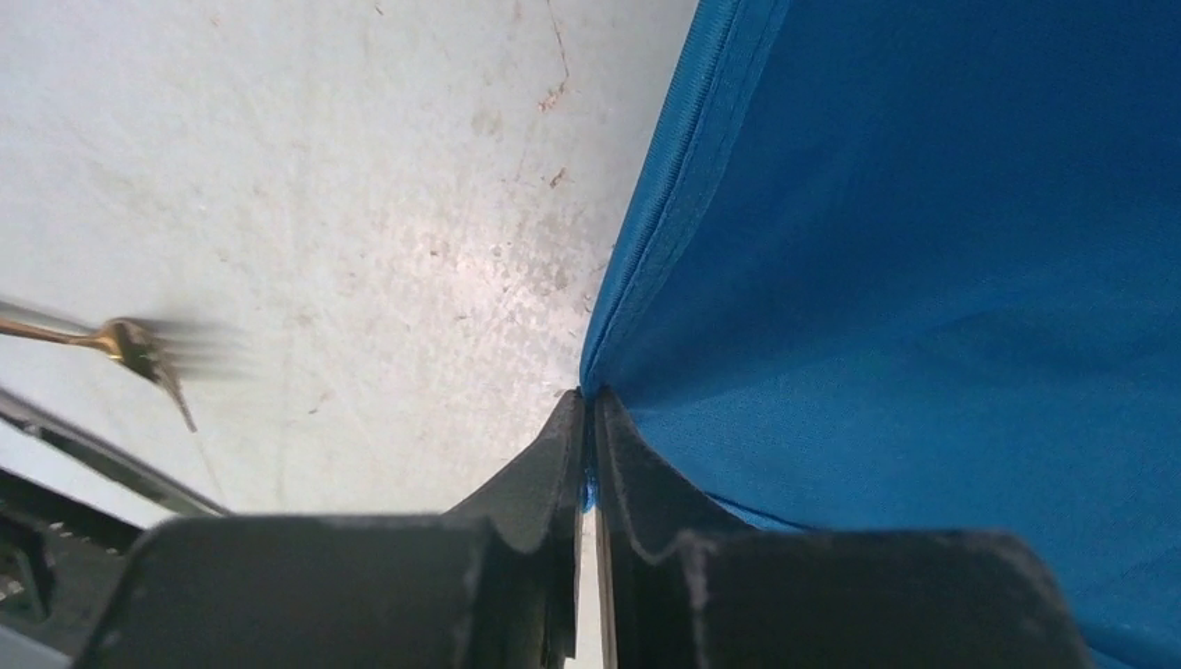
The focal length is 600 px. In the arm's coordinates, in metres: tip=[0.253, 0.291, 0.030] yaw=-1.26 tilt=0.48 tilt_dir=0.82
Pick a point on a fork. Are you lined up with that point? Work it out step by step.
Fork: at (124, 340)
Spot straight below the gripper: (608, 361)
Error right in the image ≈ -0.173 m
Error up in the image ≈ -0.014 m, ignoring height (the point only appears above the landing spot because of the viewpoint)
Image right, in the arm's axes = (cos(yaw), sin(yaw)) = (cos(-1.26), sin(-1.26)) = (0.306, -0.952)
Image up, in the arm's axes = (-sin(yaw), cos(yaw)) = (0.952, 0.306)
Move = error right × image right + error up × image up = -0.173 × (0.306, -0.952) + (-0.014) × (0.952, 0.306) = (-0.066, 0.160) m
Goal = tip + move = (0.253, 0.291) + (-0.066, 0.160) = (0.187, 0.451) m
Length of the move = √((-0.066)² + 0.160²) = 0.173 m
Lined up (within 0.02 m)? 0.173 ≥ 0.02, so no
